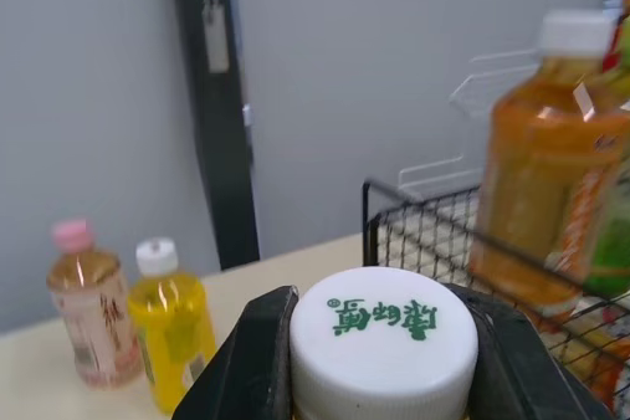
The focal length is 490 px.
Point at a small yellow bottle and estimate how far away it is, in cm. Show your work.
Location: (168, 308)
Opposite edges: (137, 332), (208, 313)
Size in pixels = sqrt((208 - 137)^2 + (332 - 313)^2) = 73 px
True size ≈ 5.4 cm
Depth = focal length * true size / size in pixels = 490 * 5.4 / 73 = 36.2 cm
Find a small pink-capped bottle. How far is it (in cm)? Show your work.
Location: (88, 286)
Opposite edges: (66, 221), (120, 383)
Size in pixels = sqrt((120 - 66)^2 + (383 - 221)^2) = 171 px
True size ≈ 15.4 cm
Depth = focal length * true size / size in pixels = 490 * 15.4 / 171 = 44.1 cm
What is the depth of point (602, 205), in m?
0.24
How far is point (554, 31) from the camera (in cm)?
22.3
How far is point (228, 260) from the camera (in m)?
0.78
